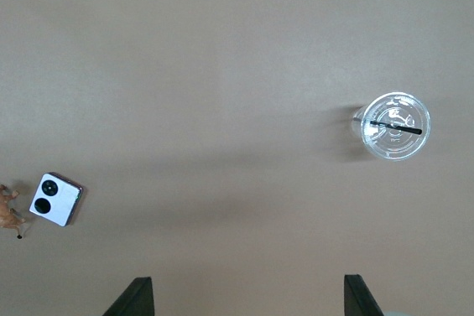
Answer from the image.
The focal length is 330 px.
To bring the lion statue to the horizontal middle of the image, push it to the right.
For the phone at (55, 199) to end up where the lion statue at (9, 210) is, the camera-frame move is 3.6 inches to the left, 0.8 inches down and 0.1 inches forward.
